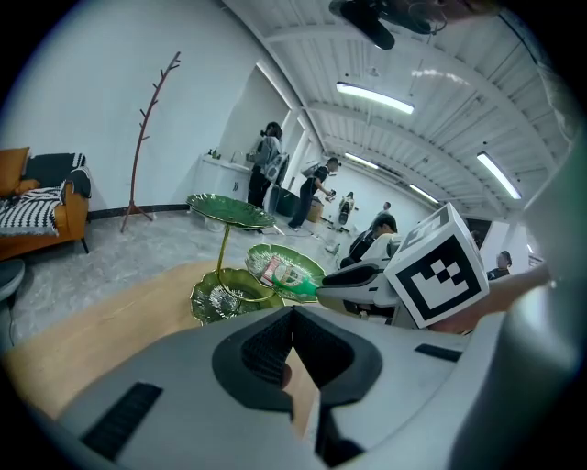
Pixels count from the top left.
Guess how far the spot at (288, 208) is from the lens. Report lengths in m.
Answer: 3.700m
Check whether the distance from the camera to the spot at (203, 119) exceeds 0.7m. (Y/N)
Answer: Y
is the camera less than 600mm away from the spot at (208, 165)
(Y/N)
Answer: N
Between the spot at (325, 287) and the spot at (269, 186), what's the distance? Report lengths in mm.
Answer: 1773mm
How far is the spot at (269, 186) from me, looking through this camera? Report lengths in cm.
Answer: 176.0cm
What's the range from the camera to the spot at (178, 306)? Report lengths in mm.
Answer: 263mm
